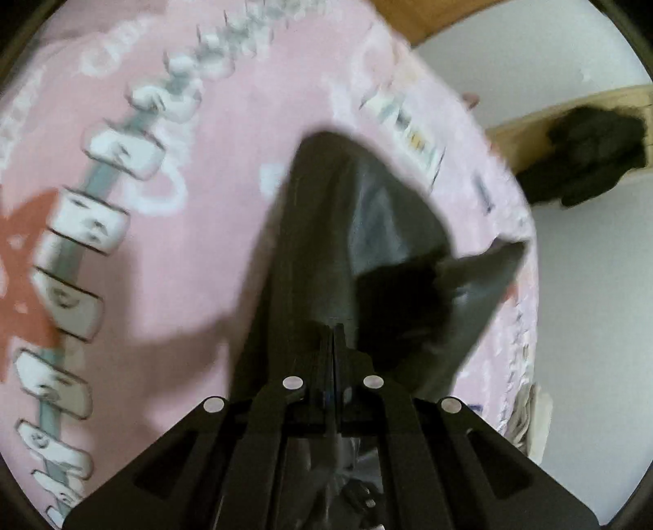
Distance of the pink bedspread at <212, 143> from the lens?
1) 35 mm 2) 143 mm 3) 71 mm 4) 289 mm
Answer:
2
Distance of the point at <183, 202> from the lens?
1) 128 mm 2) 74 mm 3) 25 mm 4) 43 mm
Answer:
1
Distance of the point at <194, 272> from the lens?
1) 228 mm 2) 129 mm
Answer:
2
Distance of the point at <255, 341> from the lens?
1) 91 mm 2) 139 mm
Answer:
2
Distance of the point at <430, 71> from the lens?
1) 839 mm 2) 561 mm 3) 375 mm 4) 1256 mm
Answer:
2
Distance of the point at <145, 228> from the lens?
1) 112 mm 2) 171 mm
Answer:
1
